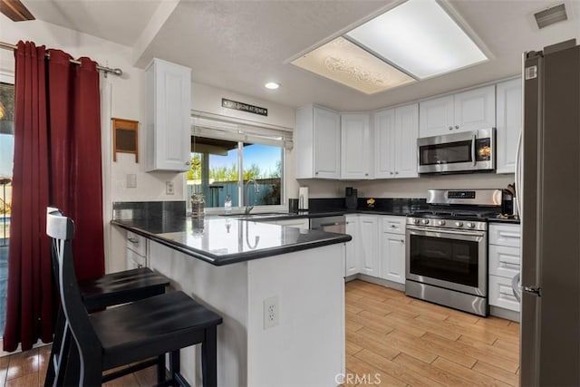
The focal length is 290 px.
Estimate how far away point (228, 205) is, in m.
3.312
